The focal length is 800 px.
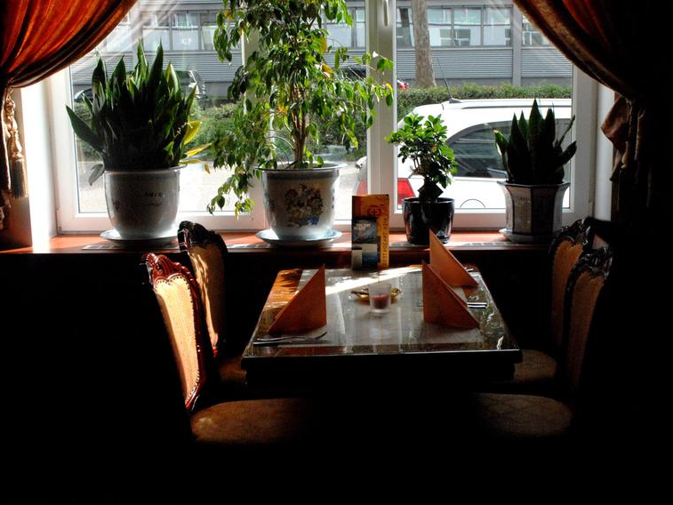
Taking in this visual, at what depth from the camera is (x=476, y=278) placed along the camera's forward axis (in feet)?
7.83

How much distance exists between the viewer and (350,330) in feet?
6.15

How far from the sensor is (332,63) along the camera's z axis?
3.00 meters

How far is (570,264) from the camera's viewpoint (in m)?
2.35

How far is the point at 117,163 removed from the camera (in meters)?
2.79

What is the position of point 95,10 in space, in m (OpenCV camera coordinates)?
(-0.81, -0.82, 2.72)

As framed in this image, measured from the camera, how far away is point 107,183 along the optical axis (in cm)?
282

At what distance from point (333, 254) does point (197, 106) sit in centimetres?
81

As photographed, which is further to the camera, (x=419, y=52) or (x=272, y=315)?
(x=419, y=52)

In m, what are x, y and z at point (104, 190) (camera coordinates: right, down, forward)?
(-0.86, -0.23, 3.00)

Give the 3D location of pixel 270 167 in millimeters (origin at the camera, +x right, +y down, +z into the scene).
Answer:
(-233, -301, 2833)

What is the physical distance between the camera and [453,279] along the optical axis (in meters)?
2.30

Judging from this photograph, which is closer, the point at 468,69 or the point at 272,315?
the point at 272,315

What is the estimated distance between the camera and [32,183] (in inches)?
115

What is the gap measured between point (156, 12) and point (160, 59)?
1.11ft

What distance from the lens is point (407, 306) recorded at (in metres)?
2.09

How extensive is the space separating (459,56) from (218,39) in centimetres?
92

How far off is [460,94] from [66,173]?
5.04ft

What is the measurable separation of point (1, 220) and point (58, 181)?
41cm

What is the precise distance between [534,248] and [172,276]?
1318 mm

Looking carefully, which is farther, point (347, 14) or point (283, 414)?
point (347, 14)
